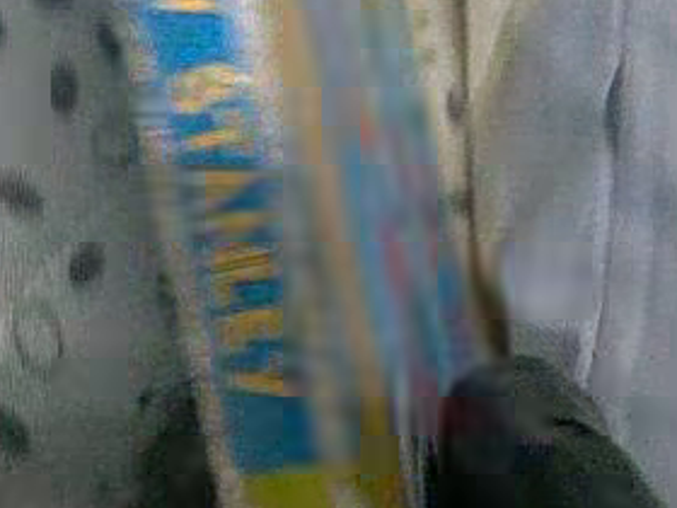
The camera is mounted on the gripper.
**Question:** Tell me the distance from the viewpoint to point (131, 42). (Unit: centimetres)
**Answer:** Point (131, 42) sits about 6.4cm away.

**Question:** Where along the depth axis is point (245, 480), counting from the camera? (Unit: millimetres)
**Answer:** About 62mm from the camera.

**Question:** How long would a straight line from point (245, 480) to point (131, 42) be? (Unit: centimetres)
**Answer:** 2.9cm or so.

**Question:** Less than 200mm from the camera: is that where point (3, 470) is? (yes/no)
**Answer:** yes

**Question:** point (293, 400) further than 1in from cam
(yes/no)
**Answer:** yes

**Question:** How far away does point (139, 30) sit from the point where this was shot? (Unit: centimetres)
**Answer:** Approximately 6.4cm.

